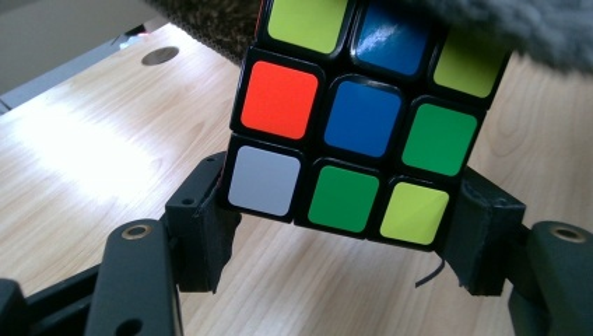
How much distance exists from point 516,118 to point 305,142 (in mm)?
212

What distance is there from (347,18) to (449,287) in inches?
5.30

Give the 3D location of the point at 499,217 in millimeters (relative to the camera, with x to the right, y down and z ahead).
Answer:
(48, 12, 70)

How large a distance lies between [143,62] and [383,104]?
0.393m

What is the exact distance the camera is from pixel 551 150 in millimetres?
192

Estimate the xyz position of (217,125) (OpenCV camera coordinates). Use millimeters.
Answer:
(-67, -37, 264)

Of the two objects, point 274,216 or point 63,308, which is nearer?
point 63,308

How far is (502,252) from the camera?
73mm

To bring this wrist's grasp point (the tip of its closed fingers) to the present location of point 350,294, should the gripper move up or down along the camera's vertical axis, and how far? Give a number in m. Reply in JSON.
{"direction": "down", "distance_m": 0.056}

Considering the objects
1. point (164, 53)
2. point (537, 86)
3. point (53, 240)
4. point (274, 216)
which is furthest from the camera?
point (164, 53)

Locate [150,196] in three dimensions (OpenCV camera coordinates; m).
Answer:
(-0.104, 0.021, 0.217)

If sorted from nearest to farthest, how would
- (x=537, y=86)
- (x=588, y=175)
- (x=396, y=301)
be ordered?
1. (x=396, y=301)
2. (x=588, y=175)
3. (x=537, y=86)

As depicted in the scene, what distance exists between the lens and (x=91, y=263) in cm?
18.5

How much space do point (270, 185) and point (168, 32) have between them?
45.2 centimetres

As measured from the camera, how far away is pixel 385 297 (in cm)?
14.6

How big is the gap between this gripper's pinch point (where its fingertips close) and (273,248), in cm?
7.7

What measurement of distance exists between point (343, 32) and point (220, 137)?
19.6 centimetres

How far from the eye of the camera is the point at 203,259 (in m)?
0.075

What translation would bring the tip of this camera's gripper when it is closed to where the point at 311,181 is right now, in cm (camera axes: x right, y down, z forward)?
(-0.6, -0.3, -3.3)

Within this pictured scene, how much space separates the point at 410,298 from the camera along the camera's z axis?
0.473 ft

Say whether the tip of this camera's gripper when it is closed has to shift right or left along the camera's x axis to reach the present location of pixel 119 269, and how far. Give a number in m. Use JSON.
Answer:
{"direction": "left", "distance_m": 0.045}

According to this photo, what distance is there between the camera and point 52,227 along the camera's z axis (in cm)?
21.1

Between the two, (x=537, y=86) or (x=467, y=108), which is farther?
(x=537, y=86)

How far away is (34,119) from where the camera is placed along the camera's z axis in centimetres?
32.1

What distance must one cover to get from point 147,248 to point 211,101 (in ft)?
0.809

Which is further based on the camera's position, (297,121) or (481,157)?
(481,157)

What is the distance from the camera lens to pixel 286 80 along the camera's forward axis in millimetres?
73
